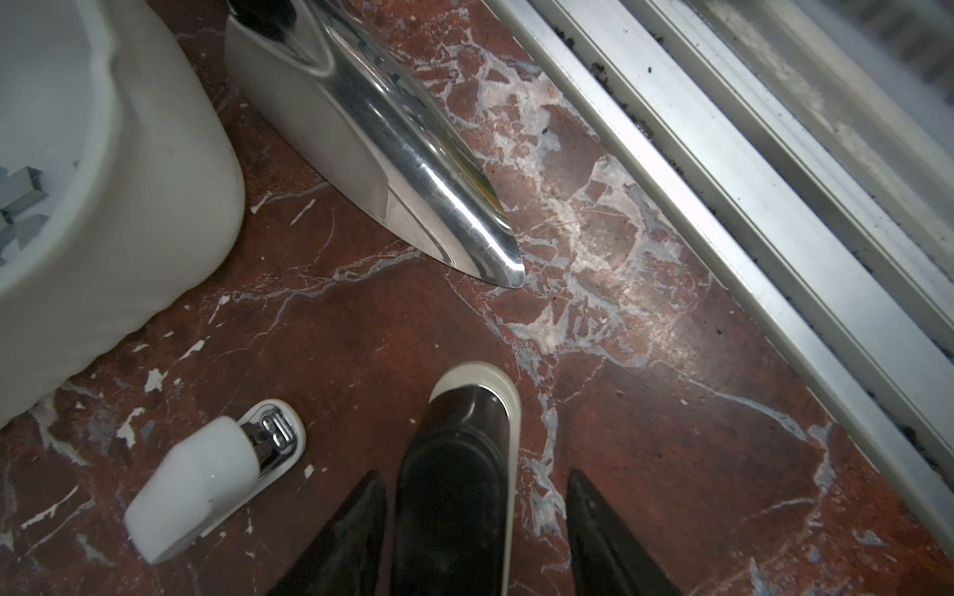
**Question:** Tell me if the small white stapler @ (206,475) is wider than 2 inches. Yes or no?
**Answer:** No.

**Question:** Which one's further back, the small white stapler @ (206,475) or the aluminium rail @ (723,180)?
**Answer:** aluminium rail

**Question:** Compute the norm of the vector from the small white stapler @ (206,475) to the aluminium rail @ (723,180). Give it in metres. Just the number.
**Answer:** 0.214

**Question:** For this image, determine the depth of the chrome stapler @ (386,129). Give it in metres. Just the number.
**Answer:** 0.138

